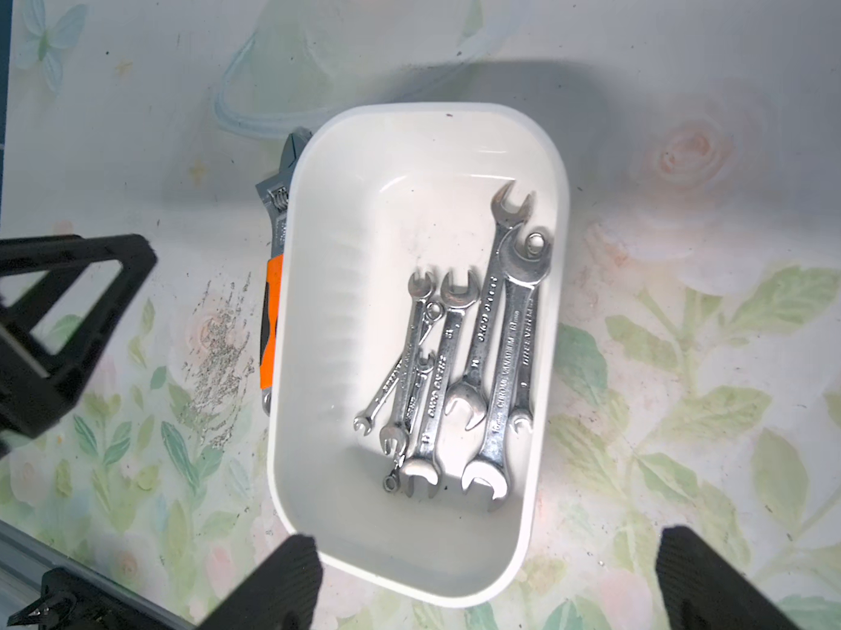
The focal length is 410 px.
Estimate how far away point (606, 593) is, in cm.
25.4
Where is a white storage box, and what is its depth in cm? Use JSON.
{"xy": [394, 152], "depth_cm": 27.0}
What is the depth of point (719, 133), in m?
0.233
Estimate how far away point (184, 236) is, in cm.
36.7
